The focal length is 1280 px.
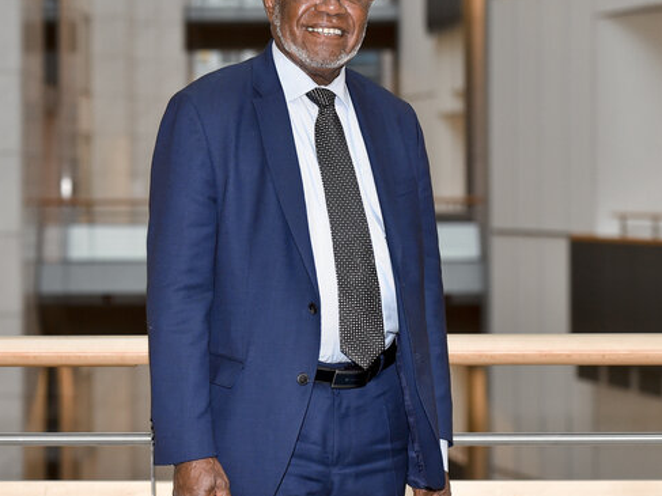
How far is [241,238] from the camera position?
2407mm

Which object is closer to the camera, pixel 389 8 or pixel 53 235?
pixel 53 235

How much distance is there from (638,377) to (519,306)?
11.3 feet

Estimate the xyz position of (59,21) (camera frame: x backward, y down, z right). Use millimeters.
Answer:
(-21405, -3836, -4589)

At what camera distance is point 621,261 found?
1776 centimetres

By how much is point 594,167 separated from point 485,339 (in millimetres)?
15920

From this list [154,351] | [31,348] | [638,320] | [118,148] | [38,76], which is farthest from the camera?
[118,148]

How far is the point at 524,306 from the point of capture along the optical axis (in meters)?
20.6

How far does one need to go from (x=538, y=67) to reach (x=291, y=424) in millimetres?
18239

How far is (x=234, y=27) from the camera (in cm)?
2525

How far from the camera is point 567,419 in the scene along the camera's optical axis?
52.5ft

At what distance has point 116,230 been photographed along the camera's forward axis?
812 inches

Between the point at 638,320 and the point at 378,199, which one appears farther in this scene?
the point at 638,320

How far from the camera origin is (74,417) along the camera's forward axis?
1732cm

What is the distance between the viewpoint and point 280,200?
2.42 meters

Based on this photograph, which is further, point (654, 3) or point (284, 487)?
point (654, 3)

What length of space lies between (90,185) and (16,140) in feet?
17.9

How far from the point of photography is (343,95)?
8.61 ft

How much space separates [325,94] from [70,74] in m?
20.7

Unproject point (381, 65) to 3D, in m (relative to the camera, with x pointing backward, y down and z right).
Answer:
(-26.82, -3.81, 1.05)

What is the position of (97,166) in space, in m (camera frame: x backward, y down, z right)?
(-24.46, -1.57, -4.50)

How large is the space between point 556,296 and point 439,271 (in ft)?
56.6

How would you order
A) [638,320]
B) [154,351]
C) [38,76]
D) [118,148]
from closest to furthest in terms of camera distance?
[154,351]
[638,320]
[38,76]
[118,148]
